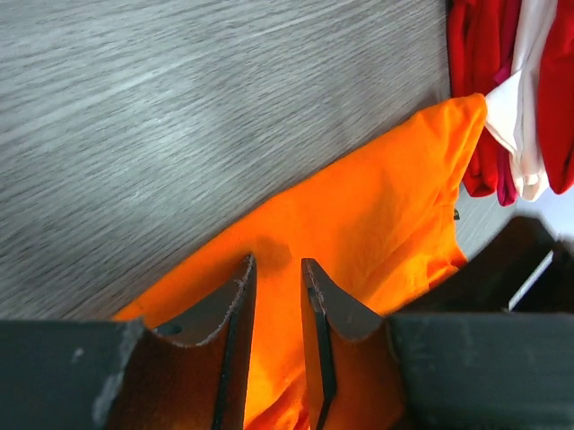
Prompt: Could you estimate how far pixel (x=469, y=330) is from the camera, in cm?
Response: 3.4

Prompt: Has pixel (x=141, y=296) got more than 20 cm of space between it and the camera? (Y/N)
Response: N

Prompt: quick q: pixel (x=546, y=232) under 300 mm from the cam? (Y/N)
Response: Y

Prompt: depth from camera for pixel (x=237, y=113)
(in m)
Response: 0.134

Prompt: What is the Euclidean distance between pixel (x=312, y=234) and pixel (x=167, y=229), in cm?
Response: 7.0

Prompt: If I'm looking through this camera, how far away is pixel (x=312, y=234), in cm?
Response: 16.8

